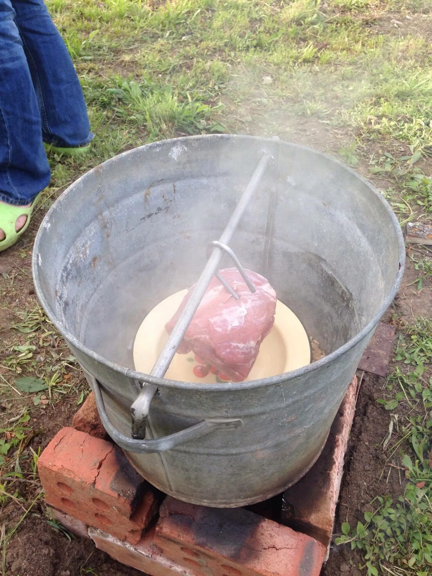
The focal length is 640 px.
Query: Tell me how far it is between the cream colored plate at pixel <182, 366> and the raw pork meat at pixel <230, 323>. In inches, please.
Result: 5.4 in.
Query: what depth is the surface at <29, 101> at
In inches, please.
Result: 46.9 in.
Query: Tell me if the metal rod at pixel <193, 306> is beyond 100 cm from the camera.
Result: No.
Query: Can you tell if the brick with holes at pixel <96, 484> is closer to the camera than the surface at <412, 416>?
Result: Yes.
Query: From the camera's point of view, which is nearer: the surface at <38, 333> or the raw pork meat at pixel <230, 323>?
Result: The raw pork meat at pixel <230, 323>.
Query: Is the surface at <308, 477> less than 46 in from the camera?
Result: Yes.
